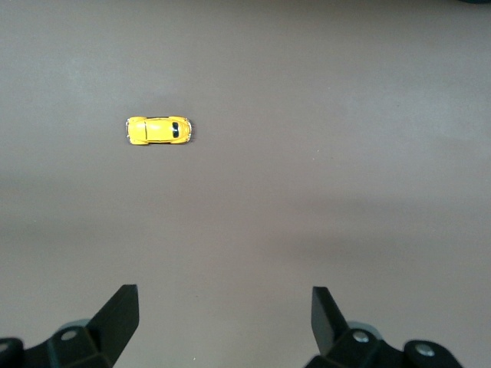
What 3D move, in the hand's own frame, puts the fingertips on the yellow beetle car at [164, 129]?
5 in left; 4 in up; 13 in forward
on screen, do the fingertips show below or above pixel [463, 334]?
above
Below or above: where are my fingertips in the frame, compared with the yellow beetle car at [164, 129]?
below
